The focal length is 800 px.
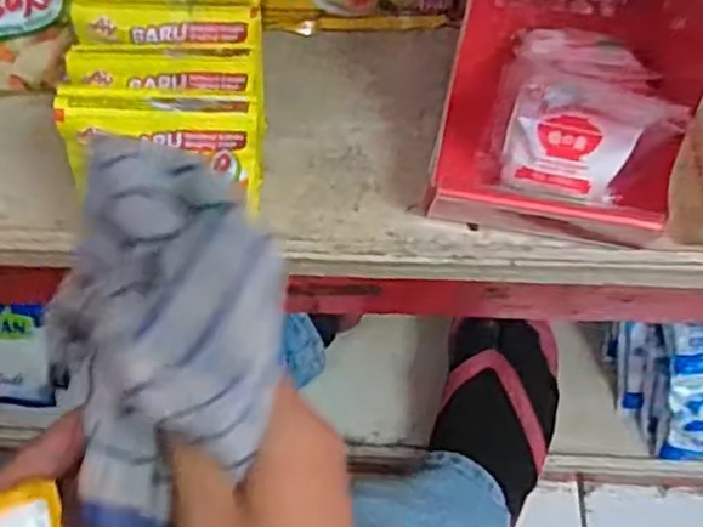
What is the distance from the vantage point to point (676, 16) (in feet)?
1.560

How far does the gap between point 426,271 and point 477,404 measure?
37.1 centimetres

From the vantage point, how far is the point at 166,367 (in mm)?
228

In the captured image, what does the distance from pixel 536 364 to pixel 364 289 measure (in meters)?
0.369

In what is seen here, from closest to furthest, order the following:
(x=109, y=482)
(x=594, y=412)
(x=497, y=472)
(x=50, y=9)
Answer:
(x=109, y=482)
(x=50, y=9)
(x=497, y=472)
(x=594, y=412)

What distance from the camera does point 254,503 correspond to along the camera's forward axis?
0.825 feet

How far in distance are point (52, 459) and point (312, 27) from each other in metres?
0.296

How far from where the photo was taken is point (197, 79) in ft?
1.179

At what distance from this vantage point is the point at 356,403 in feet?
2.601

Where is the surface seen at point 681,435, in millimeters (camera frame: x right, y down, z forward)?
(302, 160, 771)

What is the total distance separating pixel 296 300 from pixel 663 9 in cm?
26.8

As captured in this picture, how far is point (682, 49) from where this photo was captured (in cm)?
47.4

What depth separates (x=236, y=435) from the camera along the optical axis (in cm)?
24.3

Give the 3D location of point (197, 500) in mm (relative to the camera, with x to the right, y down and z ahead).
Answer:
(-50, 77, 252)

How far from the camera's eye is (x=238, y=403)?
24.1 centimetres

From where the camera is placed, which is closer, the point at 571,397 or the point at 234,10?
the point at 234,10

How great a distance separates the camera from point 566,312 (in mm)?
449

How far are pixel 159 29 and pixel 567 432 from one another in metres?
0.626

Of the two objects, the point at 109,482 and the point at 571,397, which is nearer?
the point at 109,482

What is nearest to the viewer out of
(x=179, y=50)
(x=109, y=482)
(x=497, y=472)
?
(x=109, y=482)

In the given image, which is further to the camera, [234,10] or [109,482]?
[234,10]

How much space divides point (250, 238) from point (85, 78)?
15.8cm

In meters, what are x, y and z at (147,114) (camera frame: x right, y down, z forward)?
(-0.090, -0.065, 0.346)
